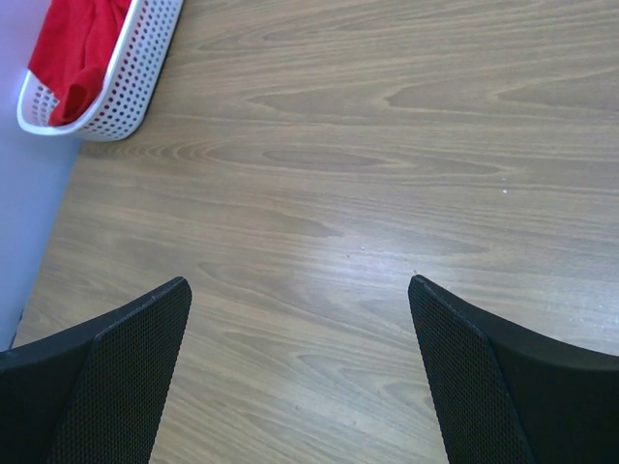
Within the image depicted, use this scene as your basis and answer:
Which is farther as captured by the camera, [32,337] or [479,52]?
[32,337]

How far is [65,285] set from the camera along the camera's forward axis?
1.933ft

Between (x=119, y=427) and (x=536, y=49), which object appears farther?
(x=536, y=49)

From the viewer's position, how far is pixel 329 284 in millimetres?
381

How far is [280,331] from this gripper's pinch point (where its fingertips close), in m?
0.261

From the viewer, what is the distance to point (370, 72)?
416 millimetres

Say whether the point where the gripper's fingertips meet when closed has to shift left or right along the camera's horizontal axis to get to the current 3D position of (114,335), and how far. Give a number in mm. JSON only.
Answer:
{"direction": "left", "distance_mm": 43}

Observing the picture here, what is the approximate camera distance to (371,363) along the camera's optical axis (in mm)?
344

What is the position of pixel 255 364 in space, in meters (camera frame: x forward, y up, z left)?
(0.400, -0.138, 0.059)

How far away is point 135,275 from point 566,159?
20.10 inches

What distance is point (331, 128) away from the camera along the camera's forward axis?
1.389 ft

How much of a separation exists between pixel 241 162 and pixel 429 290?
0.385m

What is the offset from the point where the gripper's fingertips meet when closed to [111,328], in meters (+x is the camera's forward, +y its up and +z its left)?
(-0.055, -0.004, 0.044)

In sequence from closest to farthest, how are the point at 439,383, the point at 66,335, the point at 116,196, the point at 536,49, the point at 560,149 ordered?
the point at 66,335
the point at 439,383
the point at 560,149
the point at 536,49
the point at 116,196

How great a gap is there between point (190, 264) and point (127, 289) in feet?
0.386

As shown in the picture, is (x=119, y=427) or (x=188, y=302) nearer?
(x=119, y=427)

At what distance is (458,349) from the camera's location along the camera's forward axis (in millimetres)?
100

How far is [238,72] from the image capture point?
514mm

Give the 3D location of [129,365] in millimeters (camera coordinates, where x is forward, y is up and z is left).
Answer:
(101, -35, 49)

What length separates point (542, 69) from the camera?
1.095ft

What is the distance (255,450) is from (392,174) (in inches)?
12.13

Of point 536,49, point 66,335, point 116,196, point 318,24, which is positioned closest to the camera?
point 66,335

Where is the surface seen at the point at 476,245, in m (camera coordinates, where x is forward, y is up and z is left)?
(0.326, -0.009, -0.141)

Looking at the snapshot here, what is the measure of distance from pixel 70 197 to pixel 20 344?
0.823ft

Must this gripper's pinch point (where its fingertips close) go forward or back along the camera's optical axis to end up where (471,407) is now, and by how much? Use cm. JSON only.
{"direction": "back", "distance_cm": 5.7}

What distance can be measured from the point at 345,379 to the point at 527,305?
16.9 centimetres

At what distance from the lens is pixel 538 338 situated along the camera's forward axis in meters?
0.085
